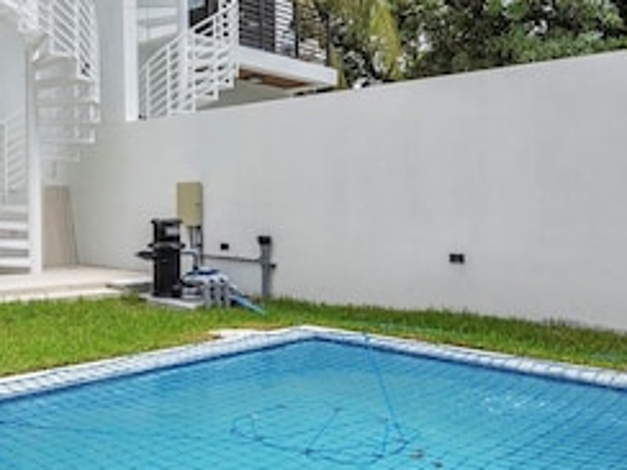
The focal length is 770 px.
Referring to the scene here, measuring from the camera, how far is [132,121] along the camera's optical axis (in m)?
9.87

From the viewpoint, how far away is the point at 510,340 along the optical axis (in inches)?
247

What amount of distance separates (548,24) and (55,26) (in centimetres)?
1026

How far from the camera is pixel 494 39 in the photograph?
15919mm

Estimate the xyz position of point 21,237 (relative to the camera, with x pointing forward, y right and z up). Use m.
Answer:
(9.66, -3.85, -0.04)

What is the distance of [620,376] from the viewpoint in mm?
5114

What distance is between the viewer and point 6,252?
9.75m

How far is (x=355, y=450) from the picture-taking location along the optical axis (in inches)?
155

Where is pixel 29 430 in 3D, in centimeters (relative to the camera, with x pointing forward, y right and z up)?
(389, -150, -103)

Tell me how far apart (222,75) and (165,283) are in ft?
15.4

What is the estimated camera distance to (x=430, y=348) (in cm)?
593

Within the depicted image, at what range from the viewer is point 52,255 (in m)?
10.2

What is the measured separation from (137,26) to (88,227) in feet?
9.89

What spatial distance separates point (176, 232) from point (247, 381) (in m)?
3.33

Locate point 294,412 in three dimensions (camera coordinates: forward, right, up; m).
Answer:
(4.58, -0.14, -1.03)

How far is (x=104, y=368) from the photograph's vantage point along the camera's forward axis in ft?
16.2
